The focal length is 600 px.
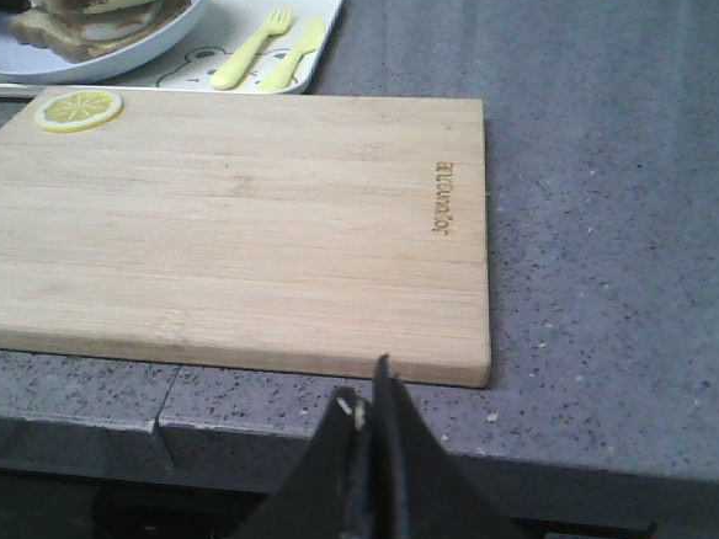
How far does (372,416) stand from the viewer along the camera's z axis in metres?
0.099

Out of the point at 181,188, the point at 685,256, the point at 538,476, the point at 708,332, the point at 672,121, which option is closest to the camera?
the point at 538,476

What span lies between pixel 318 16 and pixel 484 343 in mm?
433

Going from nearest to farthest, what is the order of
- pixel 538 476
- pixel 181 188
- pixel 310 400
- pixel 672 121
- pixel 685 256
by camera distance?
pixel 538 476 < pixel 310 400 < pixel 685 256 < pixel 181 188 < pixel 672 121

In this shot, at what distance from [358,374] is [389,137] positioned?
18.4cm

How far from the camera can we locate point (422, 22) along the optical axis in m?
0.589

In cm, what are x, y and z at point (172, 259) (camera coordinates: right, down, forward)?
(-9.6, -0.5, 31.3)

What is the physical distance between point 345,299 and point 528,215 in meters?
0.134

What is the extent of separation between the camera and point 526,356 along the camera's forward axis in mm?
279

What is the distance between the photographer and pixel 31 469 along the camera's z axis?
0.944 ft

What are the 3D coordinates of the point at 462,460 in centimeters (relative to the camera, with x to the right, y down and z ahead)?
(4.1, 7.7, 24.5)

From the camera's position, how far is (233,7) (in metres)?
0.621

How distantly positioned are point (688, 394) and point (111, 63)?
1.444ft

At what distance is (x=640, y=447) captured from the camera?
243mm

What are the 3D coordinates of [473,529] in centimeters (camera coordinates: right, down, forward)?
(1.3, 2.9, 6.8)

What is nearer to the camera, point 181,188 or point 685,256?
point 685,256

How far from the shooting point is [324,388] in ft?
0.884

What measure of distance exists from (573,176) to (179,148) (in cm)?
25.3

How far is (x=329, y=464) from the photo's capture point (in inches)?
3.31

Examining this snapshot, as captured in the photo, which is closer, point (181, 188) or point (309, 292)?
point (309, 292)

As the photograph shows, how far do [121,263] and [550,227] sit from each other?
0.236m

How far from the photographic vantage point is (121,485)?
30.2 cm

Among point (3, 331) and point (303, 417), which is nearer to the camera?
point (303, 417)
